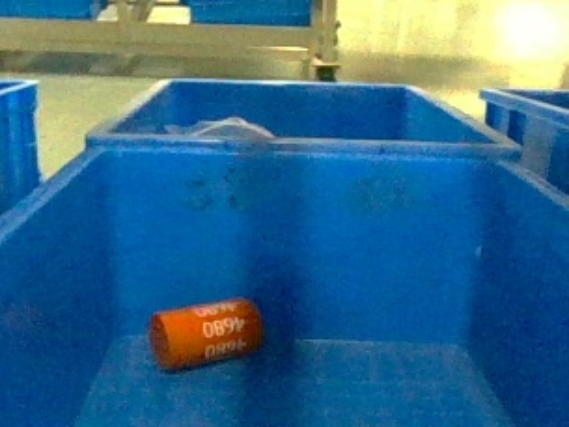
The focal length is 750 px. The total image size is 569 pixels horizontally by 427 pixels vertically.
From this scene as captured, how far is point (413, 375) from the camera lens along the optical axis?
574 millimetres

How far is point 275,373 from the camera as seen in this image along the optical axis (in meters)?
0.563

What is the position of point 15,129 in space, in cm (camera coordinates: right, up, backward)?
(-33.8, 10.5, -95.0)

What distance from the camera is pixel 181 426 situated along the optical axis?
0.495 m

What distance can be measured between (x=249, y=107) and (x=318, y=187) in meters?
0.474

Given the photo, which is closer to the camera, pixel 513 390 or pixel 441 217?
pixel 513 390

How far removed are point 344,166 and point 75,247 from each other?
21.4 cm

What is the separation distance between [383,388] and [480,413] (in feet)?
0.236

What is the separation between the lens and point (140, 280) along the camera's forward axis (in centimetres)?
59.5

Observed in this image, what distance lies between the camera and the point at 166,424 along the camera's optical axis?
496 mm

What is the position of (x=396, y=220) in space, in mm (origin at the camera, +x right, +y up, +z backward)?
(87, -7, -597)

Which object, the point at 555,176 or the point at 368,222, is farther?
the point at 555,176

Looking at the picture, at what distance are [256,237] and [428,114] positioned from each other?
395mm

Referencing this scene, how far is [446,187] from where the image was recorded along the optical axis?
0.592 m

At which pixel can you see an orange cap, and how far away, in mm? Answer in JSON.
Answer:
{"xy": [206, 334], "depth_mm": 558}

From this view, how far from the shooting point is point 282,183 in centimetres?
58.8

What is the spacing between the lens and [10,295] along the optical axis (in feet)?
1.164
